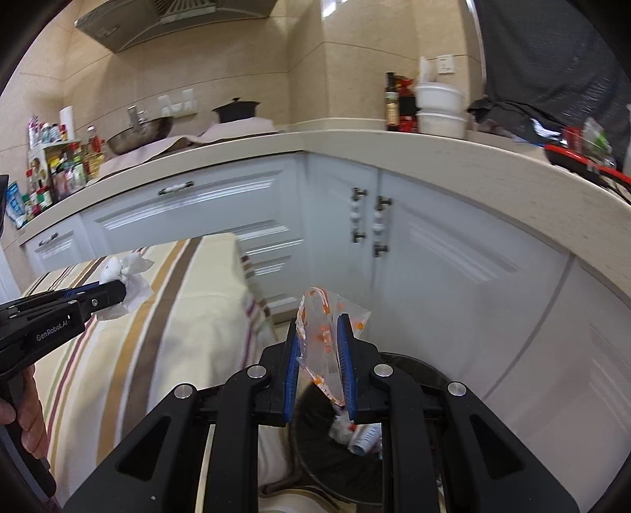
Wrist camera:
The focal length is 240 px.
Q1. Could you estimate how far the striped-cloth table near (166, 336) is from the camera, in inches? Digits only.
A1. 8.9

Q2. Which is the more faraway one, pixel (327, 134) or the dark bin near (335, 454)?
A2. pixel (327, 134)

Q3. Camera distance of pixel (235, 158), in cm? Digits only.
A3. 62.6

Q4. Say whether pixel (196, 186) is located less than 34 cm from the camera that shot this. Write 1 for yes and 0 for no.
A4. 0

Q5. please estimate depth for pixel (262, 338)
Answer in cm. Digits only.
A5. 33.6

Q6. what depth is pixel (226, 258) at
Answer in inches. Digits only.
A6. 14.6

